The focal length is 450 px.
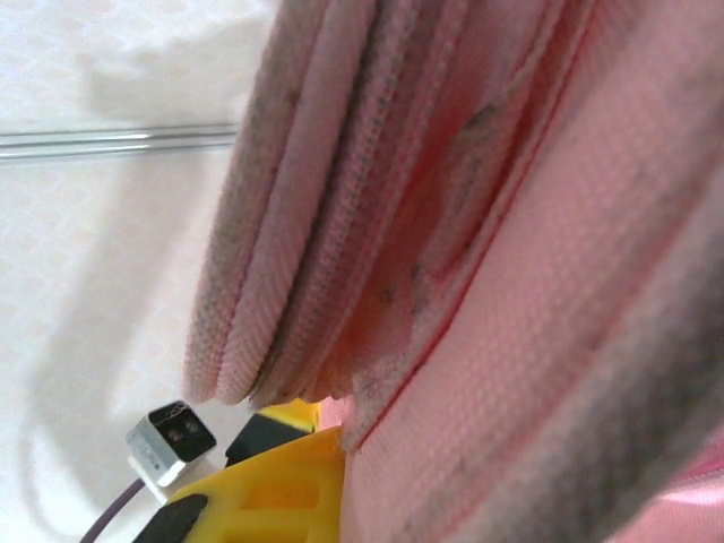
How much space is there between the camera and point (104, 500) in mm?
649

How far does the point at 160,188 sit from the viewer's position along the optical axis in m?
0.744

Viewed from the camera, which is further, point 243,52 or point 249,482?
point 243,52

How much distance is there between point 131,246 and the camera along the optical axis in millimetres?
716

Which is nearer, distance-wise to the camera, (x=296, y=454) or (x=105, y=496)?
(x=296, y=454)

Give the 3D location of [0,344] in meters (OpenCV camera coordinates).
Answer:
(-0.519, 0.100, 0.634)

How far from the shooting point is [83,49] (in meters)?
0.502

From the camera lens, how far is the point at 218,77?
62.4 cm

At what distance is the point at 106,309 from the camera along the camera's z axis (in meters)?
0.690

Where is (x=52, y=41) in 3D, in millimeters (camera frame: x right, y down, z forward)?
(-337, -255, 481)

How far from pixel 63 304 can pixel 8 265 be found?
0.094 m

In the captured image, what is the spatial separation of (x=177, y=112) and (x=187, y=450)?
1.912 feet

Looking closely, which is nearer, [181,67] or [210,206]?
[181,67]

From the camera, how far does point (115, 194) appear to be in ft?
2.356

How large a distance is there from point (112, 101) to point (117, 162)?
13.0 centimetres

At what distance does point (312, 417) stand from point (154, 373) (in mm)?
548

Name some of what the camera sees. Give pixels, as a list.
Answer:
- backpack (509, 283)

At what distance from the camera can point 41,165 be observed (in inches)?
26.97
